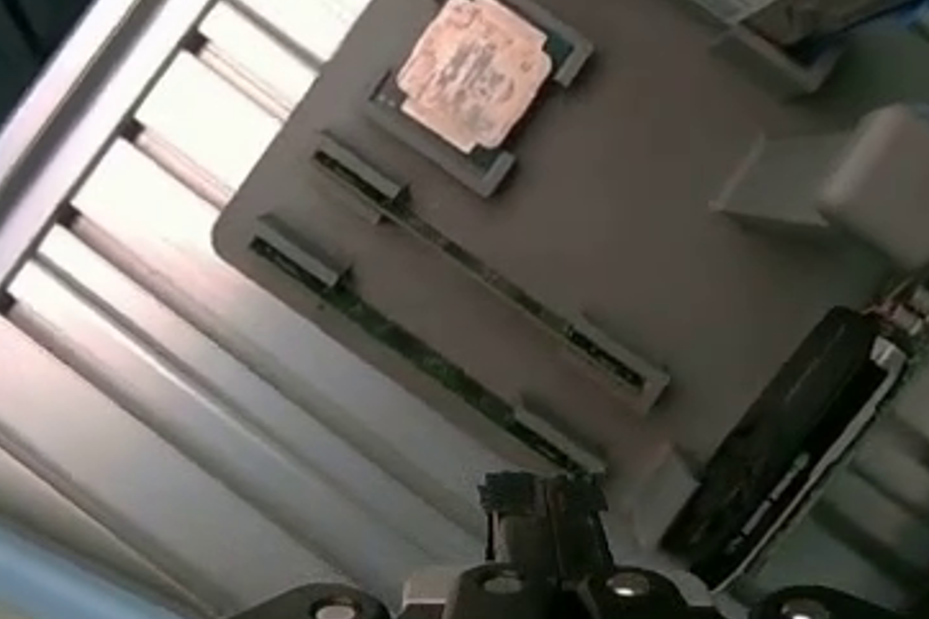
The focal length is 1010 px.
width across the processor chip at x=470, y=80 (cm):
4.4
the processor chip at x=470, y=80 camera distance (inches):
13.6
